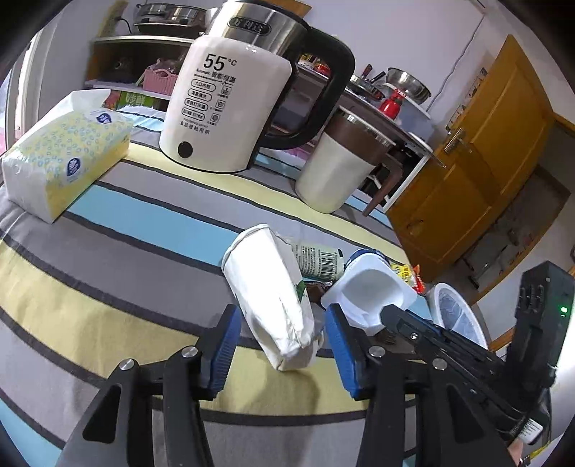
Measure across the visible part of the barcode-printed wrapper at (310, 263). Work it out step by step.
Physical span ≈ 3.0 cm
Endpoints: (308, 278), (315, 243)
Apparent span = √((315 - 308)² + (278 - 243)²) = 36 px
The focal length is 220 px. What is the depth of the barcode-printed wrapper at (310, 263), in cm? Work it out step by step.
Depth = focal length × physical span / apparent span = 220 × 3.0 / 36 = 18.3 cm
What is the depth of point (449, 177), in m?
0.95
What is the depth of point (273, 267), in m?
0.13
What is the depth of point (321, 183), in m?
0.27
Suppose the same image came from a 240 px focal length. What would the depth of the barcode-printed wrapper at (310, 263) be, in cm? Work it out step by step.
Depth = focal length × physical span / apparent span = 240 × 3.0 / 36 = 20.0 cm
